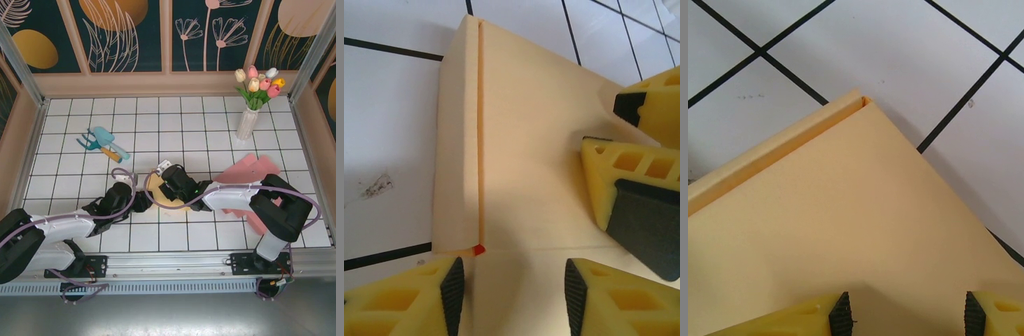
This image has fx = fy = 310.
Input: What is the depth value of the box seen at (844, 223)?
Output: 10.3 cm
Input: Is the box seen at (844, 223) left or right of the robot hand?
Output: left
